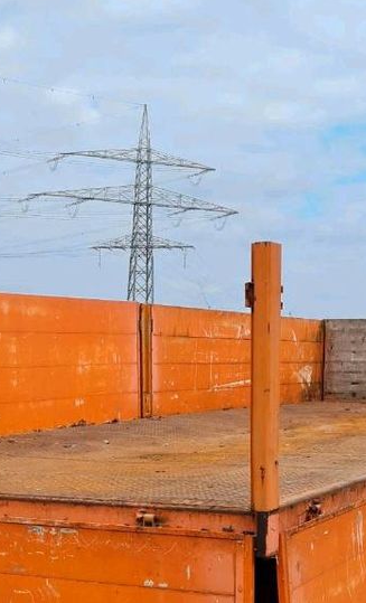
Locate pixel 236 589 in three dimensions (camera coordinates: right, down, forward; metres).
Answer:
(0.16, 0.84, 2.82)

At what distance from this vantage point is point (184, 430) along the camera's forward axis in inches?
241

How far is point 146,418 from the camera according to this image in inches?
272

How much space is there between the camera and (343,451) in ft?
15.8

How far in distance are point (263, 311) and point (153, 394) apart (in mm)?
4245

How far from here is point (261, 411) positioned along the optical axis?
284 cm

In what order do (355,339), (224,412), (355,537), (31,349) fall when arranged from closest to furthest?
(355,537)
(31,349)
(224,412)
(355,339)

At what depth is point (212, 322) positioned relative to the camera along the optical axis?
7.82 m

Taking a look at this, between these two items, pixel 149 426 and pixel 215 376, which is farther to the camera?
pixel 215 376

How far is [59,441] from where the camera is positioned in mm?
5321

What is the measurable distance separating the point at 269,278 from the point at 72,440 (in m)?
2.78

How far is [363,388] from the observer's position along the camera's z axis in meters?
9.11

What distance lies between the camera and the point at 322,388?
9.35 meters

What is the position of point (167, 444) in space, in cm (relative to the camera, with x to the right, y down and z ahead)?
(-8, 78, 528)

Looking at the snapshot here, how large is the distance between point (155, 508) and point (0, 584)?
620 millimetres

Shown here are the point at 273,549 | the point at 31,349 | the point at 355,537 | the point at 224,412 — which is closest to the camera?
the point at 273,549

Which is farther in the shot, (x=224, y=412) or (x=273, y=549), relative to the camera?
(x=224, y=412)

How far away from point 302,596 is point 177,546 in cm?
42

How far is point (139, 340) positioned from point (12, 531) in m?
3.73

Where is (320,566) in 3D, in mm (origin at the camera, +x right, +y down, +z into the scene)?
(444, 857, 3115)

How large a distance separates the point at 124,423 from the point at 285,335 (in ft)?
8.14

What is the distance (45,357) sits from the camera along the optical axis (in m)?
5.85

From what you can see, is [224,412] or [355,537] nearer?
[355,537]
